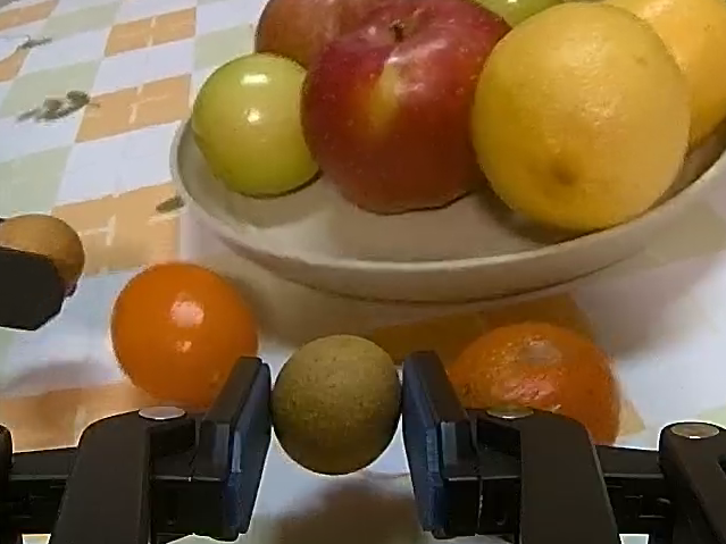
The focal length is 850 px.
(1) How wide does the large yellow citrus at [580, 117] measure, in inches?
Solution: 2.1
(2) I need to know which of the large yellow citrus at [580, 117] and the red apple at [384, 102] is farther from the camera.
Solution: red apple
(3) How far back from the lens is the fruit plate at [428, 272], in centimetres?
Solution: 20.2
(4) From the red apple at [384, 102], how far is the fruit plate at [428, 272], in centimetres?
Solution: 5.1
